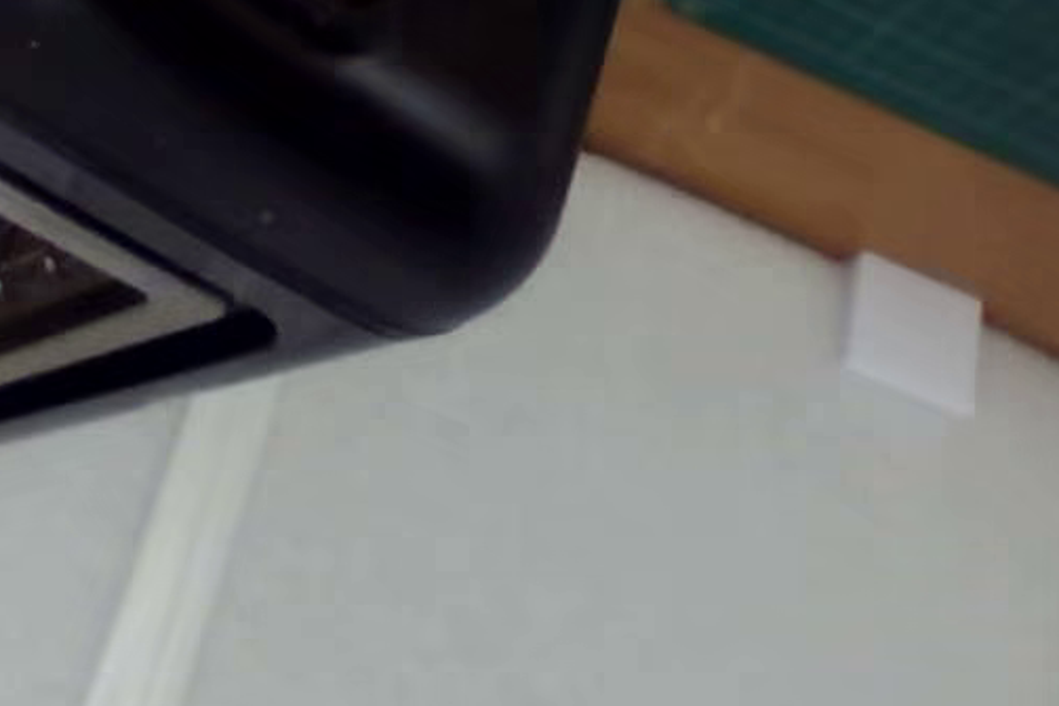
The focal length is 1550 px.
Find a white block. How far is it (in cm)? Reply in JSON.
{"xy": [914, 319], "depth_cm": 87.9}
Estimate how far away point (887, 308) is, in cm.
87.6
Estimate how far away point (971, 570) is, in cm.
84.6
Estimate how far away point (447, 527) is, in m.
0.75
